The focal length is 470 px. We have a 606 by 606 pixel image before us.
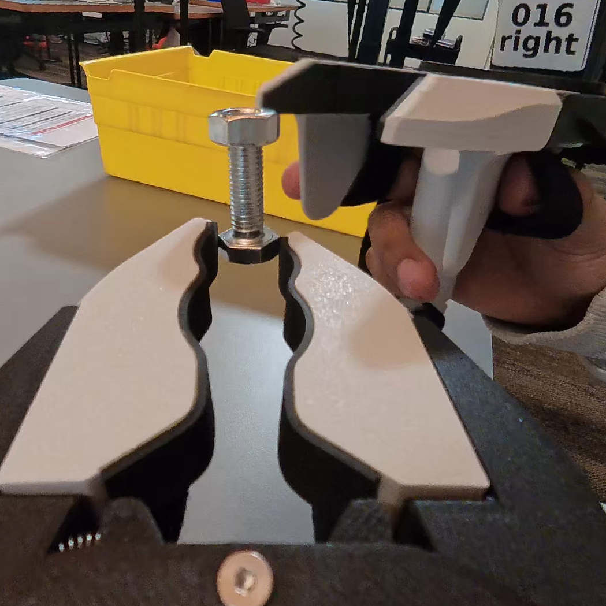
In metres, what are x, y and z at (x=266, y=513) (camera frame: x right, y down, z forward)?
(-0.017, 0.083, 0.194)

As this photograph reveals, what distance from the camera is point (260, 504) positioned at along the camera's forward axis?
0.197 metres

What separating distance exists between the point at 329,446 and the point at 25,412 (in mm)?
48

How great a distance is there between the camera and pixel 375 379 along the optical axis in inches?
3.25

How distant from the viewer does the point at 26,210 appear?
35.6 centimetres

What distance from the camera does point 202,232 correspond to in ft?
0.382

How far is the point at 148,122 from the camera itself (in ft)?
1.256

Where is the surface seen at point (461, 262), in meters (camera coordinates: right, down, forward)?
(0.050, -0.014, 0.158)

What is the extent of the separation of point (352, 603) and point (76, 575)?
0.030 m

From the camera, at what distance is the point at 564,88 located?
0.171m

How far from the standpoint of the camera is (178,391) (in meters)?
0.077

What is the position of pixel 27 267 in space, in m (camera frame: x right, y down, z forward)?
(-0.188, -0.025, 0.294)

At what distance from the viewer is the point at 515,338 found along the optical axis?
0.824 feet

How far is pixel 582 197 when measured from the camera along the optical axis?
0.590ft

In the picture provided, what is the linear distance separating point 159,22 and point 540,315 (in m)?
3.315
